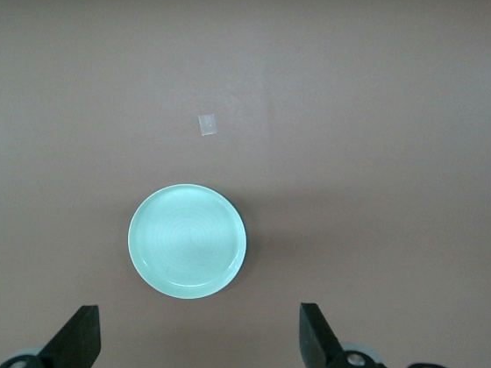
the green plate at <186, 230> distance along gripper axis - 37 cm
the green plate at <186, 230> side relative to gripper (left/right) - left
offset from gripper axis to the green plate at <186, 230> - 5 cm to the left and 4 cm down
